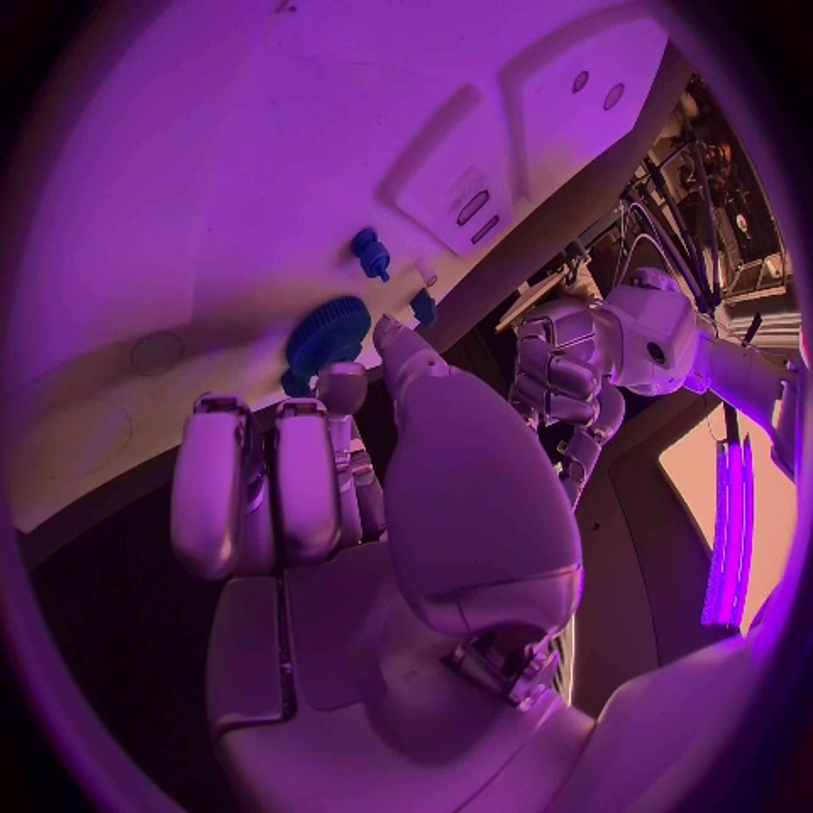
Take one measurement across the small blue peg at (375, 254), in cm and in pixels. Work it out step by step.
Real size ≈ 1.3 cm
Endpoints: (360, 264), (386, 248)
Apparent size = √((386 − 360)² + (264 − 248)²) = 31 px
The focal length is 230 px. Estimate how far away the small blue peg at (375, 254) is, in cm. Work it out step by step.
Distance from the camera = focal length × real size / apparent size = 230 × 1.3 / 31 = 9.6 cm
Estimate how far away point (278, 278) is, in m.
0.084
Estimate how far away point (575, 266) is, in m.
1.033
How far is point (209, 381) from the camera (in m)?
0.098
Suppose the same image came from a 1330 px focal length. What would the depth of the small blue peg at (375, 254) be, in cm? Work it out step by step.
Distance from the camera = focal length × real size / apparent size = 1330 × 1.3 / 31 = 55.8 cm
